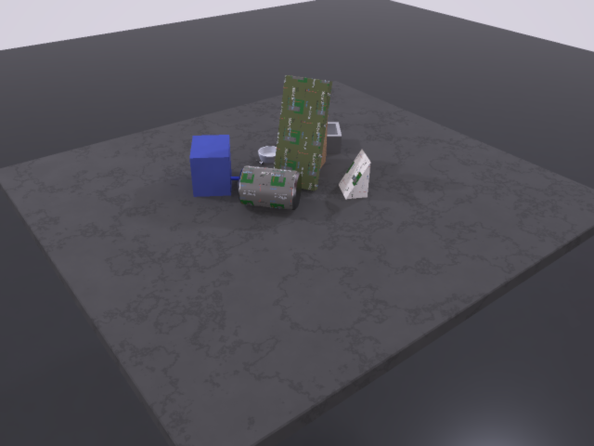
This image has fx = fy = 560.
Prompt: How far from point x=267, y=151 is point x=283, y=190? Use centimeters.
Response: approximately 26.1 cm

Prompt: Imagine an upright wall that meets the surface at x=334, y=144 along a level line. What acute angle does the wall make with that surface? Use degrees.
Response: approximately 0 deg

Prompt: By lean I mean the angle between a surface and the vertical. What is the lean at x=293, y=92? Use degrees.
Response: approximately 19 deg

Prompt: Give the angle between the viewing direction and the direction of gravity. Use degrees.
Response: approximately 57 deg

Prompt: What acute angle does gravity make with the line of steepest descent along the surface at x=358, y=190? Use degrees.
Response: approximately 1 deg

